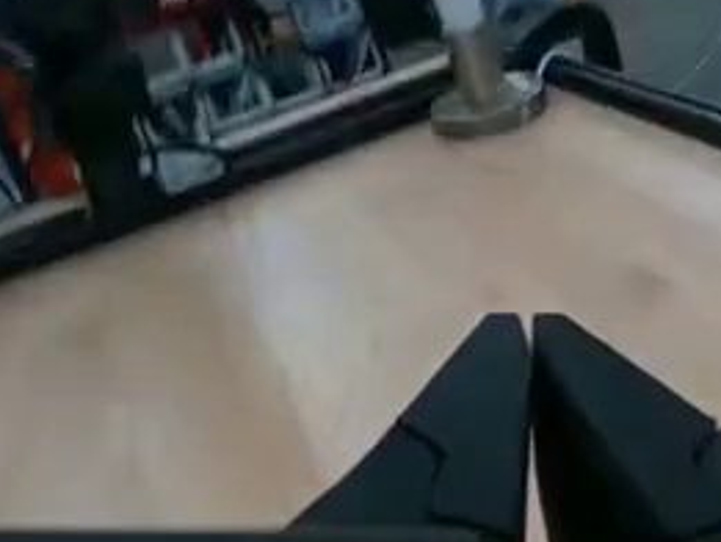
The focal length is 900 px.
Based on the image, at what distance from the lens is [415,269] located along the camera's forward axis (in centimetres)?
52.8

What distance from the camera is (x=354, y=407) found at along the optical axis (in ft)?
1.382

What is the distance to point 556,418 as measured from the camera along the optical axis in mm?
86

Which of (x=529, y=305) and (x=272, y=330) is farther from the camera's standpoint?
(x=272, y=330)

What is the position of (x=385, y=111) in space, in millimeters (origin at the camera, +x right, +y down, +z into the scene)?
(22, -137, 769)

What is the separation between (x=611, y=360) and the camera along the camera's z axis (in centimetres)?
9.0

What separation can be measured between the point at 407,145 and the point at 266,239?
0.509 ft

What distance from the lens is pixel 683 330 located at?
15.40 inches

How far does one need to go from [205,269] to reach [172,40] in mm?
1822

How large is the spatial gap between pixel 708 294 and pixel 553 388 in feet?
1.156

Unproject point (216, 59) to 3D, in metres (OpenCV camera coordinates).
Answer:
(-0.364, -0.542, 2.302)

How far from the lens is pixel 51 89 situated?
26.29 inches

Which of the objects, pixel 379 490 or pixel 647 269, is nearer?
pixel 379 490

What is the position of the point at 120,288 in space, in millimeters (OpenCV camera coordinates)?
(-165, 11, 643)

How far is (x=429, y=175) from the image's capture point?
2.140 feet

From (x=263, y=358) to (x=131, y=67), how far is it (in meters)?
0.311

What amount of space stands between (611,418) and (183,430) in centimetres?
39.6

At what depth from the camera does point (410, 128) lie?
76.6cm

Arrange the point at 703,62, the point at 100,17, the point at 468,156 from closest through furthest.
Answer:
the point at 100,17 < the point at 468,156 < the point at 703,62

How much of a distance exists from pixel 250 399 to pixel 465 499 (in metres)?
0.403

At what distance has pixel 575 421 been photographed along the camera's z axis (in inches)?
3.16

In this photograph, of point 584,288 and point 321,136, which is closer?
point 584,288

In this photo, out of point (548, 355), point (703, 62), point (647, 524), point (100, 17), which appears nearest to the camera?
point (647, 524)
